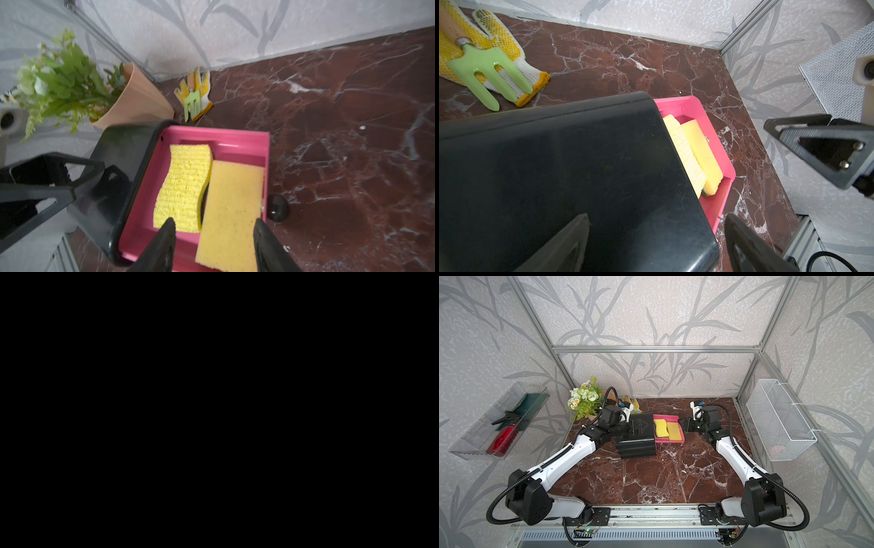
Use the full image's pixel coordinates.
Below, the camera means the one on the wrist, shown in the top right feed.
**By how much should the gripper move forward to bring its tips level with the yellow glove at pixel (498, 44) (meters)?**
0.241 m

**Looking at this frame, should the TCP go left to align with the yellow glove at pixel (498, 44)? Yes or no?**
Yes

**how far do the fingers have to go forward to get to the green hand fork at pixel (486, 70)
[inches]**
7.9 in

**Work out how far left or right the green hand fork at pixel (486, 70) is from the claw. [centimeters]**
27.2 cm left

